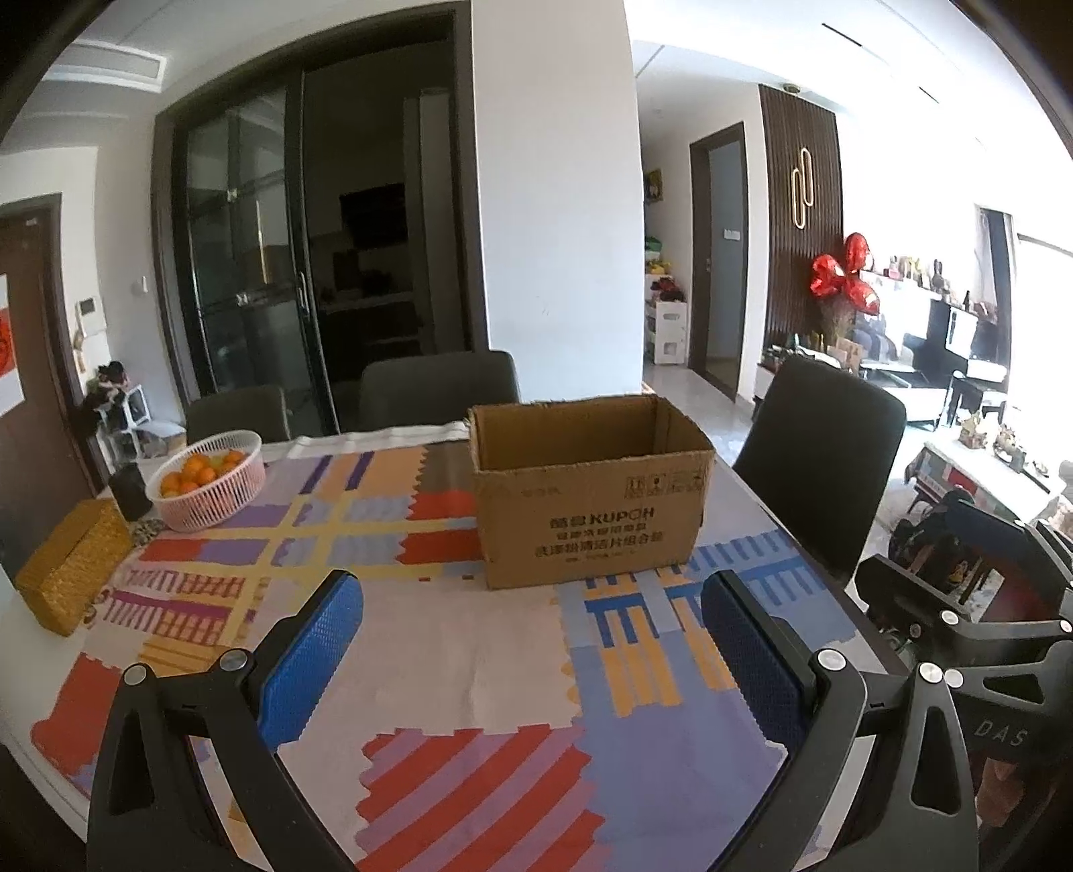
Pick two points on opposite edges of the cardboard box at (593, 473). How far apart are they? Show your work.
Physical span: about 20.3 cm
Opposite edges: (587, 399), (603, 574)
Apparent span = sqrt((603 - 587)^2 + (574 - 399)^2) = 176 px
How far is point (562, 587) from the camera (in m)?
0.43
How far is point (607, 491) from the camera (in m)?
0.37
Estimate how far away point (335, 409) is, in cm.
179.6
